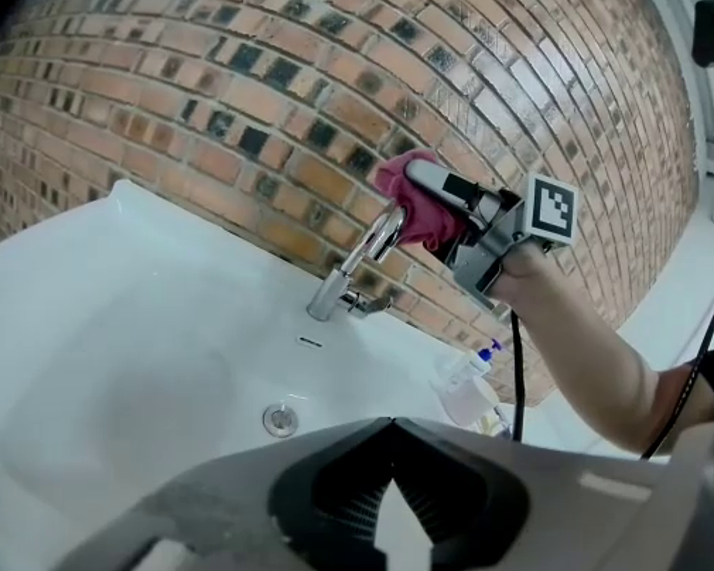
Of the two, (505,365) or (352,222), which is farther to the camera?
(505,365)

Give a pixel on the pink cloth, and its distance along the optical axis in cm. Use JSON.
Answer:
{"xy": [413, 201], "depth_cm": 23.1}

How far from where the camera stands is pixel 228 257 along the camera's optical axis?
1.241ft

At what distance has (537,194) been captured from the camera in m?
0.160

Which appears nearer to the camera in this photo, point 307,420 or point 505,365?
point 307,420

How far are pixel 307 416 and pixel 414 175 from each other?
1.332 ft

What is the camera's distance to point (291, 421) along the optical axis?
330 mm

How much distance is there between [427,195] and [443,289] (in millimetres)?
298

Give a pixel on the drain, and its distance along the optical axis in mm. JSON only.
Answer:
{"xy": [280, 420], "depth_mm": 325}

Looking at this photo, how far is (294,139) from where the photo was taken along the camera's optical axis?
12.87 inches

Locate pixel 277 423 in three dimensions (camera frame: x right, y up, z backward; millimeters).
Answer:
(-144, -235, -320)

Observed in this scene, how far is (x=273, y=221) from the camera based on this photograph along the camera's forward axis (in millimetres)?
391

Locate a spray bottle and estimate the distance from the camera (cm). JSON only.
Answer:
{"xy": [475, 373], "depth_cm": 41.5}

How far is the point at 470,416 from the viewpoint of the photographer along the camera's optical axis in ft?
1.169

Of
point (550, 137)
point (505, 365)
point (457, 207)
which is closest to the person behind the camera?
point (457, 207)

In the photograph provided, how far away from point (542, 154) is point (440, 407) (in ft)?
1.972

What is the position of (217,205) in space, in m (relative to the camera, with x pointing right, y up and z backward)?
(-0.266, 0.154, -0.368)

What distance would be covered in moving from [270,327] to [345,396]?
193 millimetres

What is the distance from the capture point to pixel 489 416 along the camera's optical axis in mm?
386

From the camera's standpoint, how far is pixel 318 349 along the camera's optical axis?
1.272 ft
